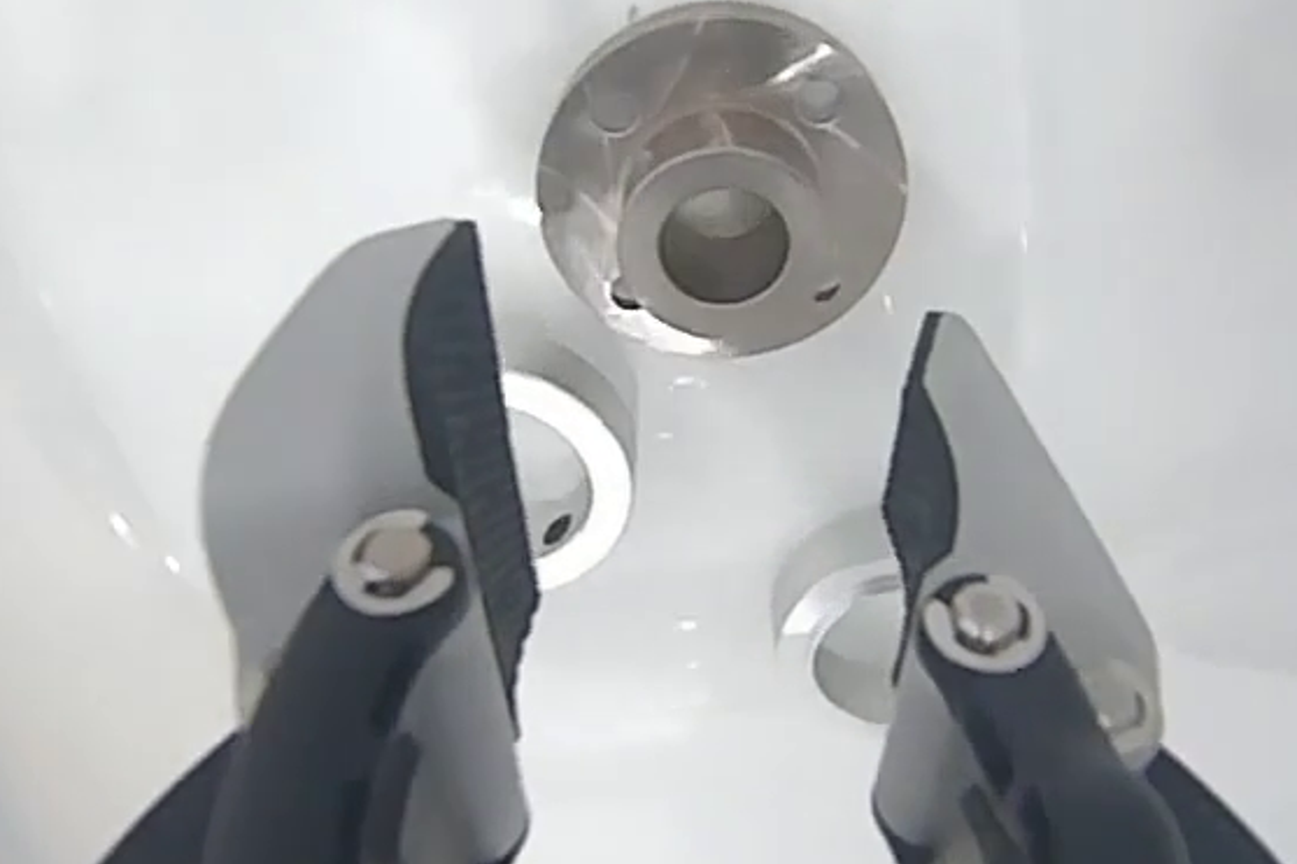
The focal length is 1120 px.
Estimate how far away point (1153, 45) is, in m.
0.166
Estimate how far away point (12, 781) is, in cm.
25.5
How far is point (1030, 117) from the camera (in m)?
0.173
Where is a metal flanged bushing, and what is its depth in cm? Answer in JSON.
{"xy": [723, 157], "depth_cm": 15.3}
